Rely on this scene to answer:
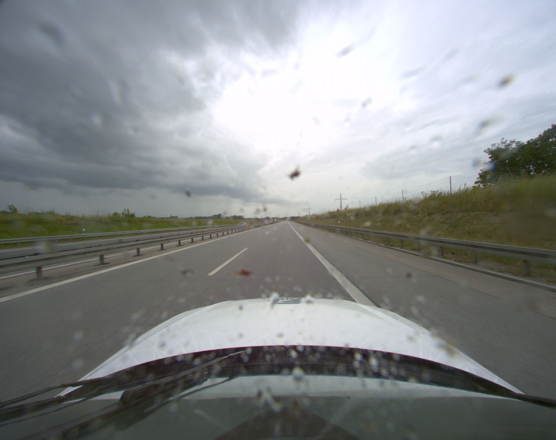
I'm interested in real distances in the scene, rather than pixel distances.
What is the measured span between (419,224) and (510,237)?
18.1 ft

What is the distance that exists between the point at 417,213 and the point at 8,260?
60.7 feet

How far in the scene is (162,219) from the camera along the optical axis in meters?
41.9

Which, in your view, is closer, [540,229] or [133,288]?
[133,288]

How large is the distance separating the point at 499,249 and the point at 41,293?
11.3 m

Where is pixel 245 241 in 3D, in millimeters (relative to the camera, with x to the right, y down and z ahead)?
(-2653, 1675, 15352)

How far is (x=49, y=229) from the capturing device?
20.7 m

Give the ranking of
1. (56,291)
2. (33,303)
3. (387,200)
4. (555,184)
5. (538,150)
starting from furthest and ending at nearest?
(538,150), (387,200), (555,184), (56,291), (33,303)

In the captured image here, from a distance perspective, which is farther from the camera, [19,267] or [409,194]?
[409,194]

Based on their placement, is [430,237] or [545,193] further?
[430,237]

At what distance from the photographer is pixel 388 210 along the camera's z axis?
18.6 metres

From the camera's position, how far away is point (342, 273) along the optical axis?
5.94 meters

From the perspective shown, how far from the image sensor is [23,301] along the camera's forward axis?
4166 mm

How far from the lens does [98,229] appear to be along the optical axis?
25639 mm

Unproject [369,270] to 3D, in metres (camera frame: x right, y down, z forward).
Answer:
(2.59, 1.50, 6.15)

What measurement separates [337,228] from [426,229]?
14.0 m

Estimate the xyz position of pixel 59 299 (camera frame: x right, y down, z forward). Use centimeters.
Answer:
(-450, 161, 422)

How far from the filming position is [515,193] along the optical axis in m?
8.47

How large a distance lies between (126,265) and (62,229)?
2259 cm

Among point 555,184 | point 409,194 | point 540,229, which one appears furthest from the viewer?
point 409,194

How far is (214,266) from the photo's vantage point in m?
7.14

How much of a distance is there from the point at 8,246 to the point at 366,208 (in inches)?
1286

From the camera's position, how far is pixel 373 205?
21.7 metres
